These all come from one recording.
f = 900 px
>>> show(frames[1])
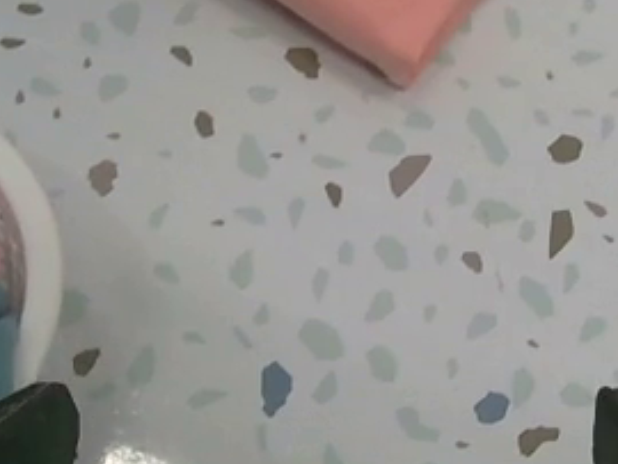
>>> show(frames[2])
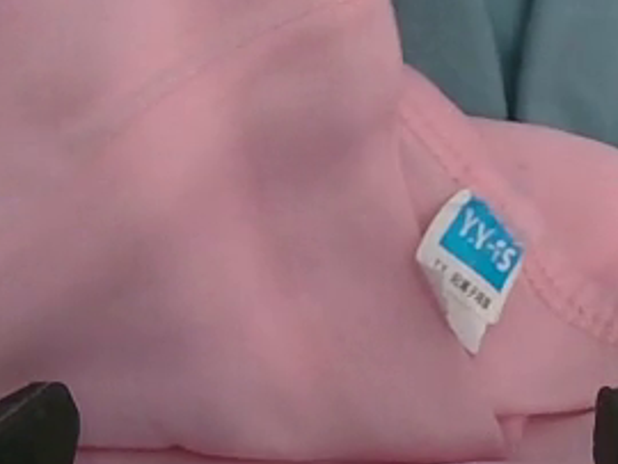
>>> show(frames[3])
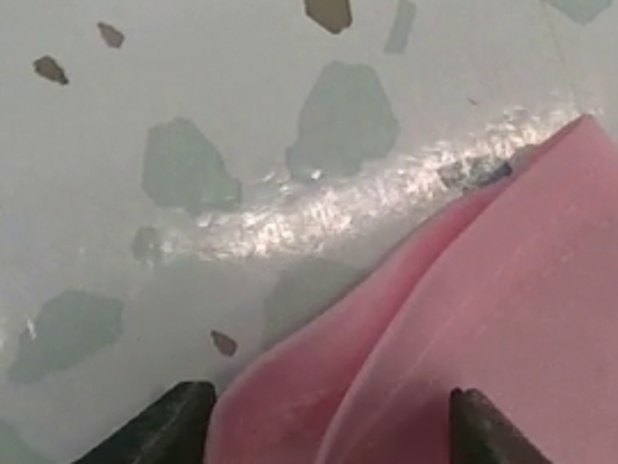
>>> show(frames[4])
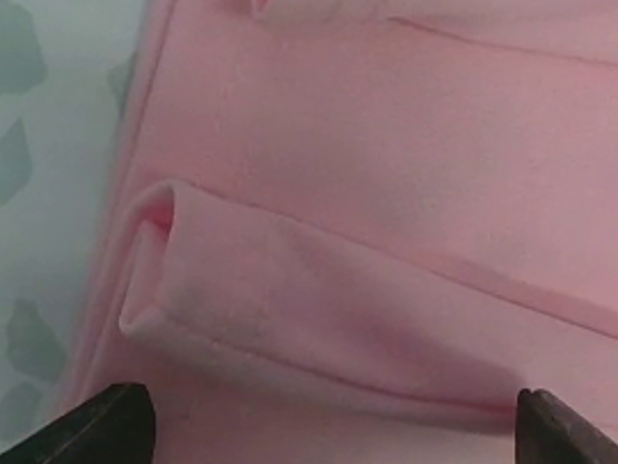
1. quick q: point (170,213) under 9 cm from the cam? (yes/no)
no
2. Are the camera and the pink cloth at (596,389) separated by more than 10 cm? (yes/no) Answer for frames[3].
yes
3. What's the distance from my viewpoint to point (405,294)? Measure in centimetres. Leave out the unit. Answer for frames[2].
18.1
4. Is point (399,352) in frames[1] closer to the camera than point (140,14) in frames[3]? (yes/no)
no
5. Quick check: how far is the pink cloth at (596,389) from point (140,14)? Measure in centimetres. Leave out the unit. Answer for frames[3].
10.3
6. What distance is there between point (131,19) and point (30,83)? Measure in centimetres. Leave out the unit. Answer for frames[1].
5.6
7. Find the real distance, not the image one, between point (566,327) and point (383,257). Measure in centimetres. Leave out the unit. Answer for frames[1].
8.5
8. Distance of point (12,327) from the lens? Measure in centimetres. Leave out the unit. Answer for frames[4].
15.5
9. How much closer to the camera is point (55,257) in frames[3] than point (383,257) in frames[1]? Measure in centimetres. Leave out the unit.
23.0
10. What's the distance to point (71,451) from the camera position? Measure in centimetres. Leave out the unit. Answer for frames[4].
11.1
